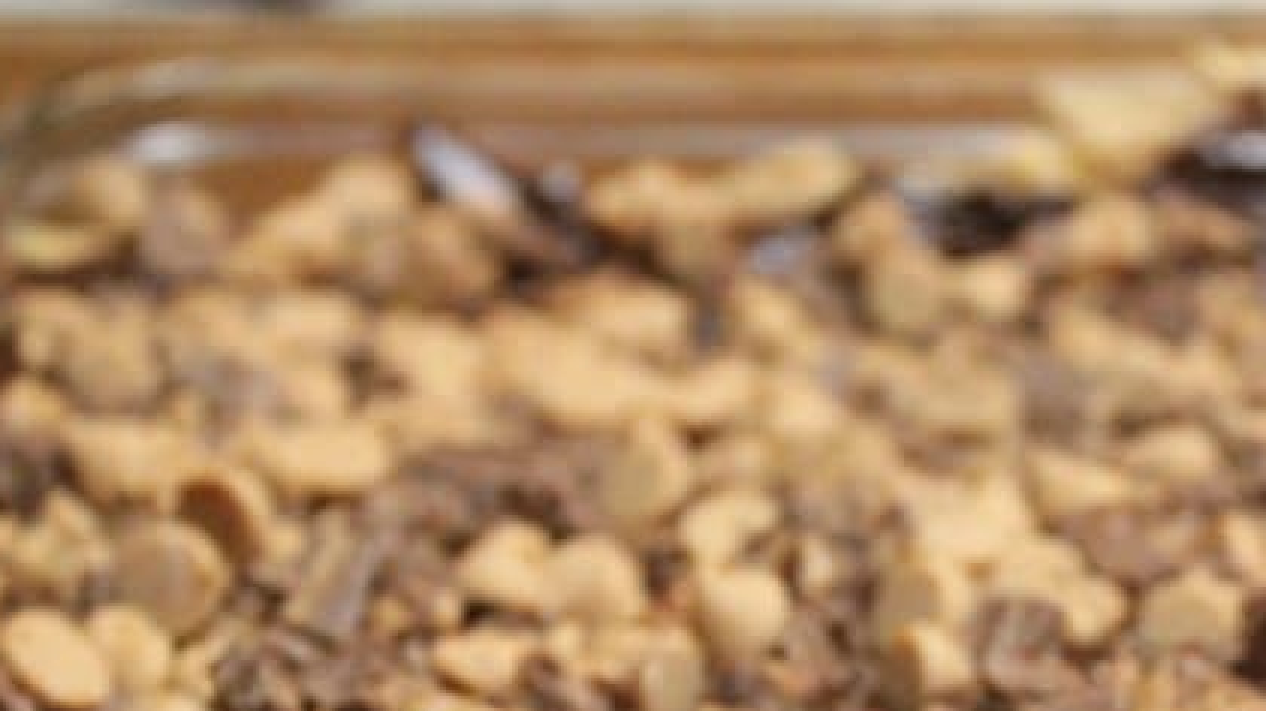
depth to the peanut butter chip seen at [321, 456] - 14.7 in
depth reading for pixel [565, 501] - 14.6 in
the peanut butter chip seen at [321, 456] to pixel [438, 188] dist - 2.7 in
depth at pixel [860, 112] - 17.3 in
